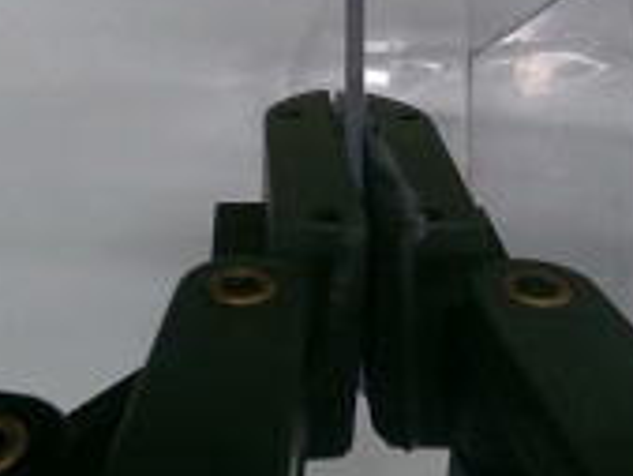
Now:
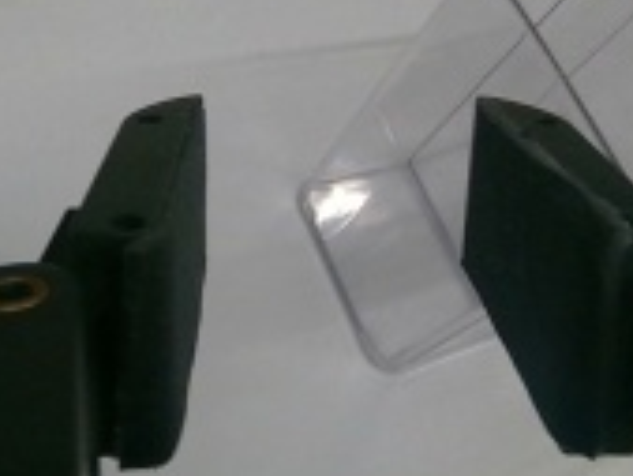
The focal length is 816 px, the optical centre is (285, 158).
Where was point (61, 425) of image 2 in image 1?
on the gripper
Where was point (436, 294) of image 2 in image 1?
out of view
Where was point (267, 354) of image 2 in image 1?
out of view
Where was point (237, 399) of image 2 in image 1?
out of view
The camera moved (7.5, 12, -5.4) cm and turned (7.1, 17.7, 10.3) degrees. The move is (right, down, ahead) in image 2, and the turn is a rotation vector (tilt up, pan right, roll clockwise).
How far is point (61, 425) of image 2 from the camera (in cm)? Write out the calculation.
Same point in image 1: it moves with the camera, so can't triangulate
Estimated depth: about 5.9 cm
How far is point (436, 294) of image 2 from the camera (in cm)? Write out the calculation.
Same point in image 1: out of view, so can't triangulate
Estimated depth: about 23.6 cm
